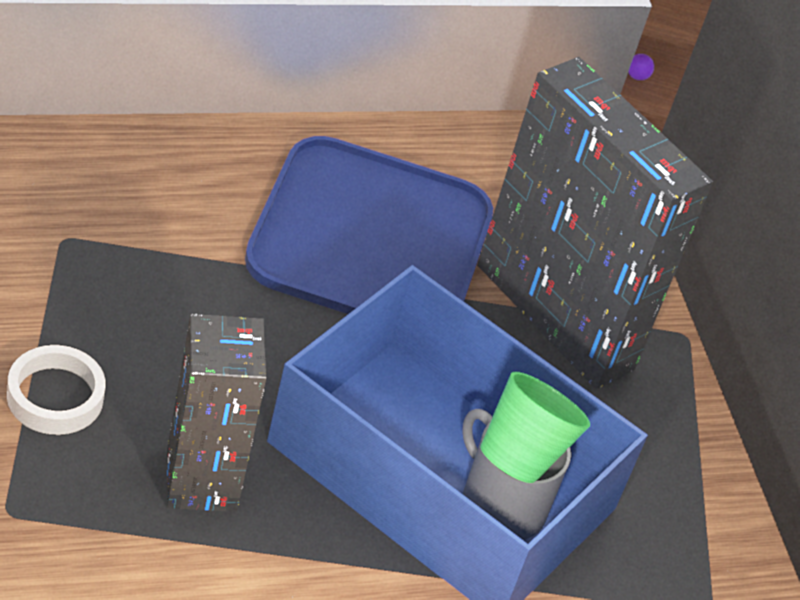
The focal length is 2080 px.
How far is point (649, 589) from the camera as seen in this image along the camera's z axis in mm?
2050

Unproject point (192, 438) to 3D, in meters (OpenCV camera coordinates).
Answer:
(-0.193, 0.129, 1.929)

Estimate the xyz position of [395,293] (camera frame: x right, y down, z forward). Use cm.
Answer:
(-0.5, -0.7, 211.8)

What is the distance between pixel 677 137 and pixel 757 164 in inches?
8.76

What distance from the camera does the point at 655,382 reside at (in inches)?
88.26

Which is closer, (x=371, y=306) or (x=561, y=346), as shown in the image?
(x=371, y=306)

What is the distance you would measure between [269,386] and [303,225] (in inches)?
9.39

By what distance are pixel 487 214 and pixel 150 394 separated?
0.475 m

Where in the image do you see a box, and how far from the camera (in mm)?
(215, 412), 1903 mm

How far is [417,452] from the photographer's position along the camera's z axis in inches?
83.00

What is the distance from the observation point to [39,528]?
77.23 inches

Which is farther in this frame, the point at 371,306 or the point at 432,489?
the point at 371,306

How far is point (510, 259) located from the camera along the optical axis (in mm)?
2256

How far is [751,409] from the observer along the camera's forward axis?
7.876 feet

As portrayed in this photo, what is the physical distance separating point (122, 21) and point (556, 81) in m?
0.498

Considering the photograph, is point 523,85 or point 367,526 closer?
point 367,526

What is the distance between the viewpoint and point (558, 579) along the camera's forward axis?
203.7 centimetres

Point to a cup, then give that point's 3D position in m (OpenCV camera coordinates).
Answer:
(531, 428), at (0.123, 0.120, 1.939)

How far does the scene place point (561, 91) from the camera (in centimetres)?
209.0
